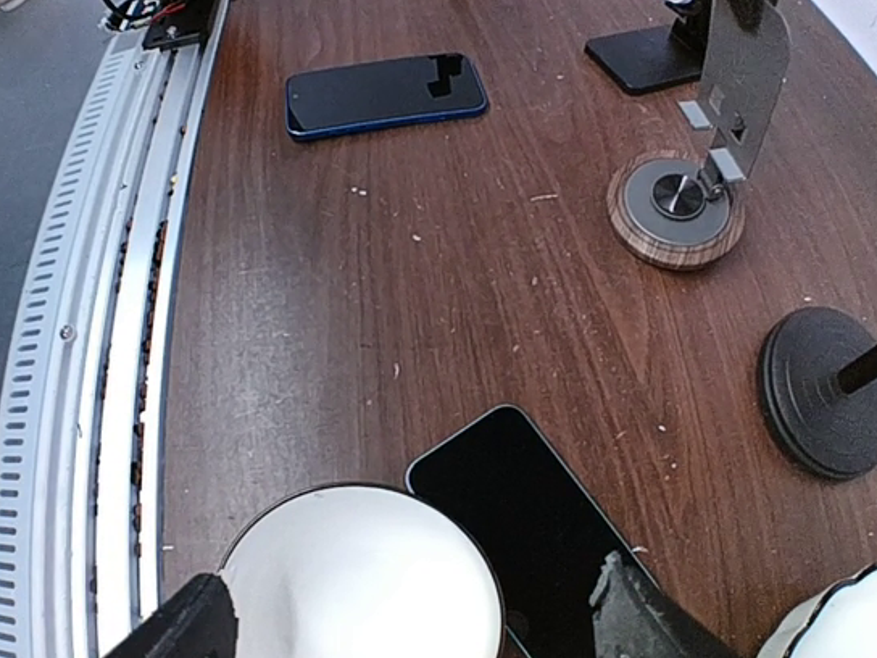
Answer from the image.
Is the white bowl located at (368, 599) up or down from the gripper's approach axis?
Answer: down
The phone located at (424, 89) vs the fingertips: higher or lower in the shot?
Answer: higher
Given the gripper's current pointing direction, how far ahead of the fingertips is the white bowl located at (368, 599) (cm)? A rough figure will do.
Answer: 6 cm
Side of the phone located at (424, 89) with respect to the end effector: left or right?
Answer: right
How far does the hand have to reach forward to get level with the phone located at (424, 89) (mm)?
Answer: 359 mm
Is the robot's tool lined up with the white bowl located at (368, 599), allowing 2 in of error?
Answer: no
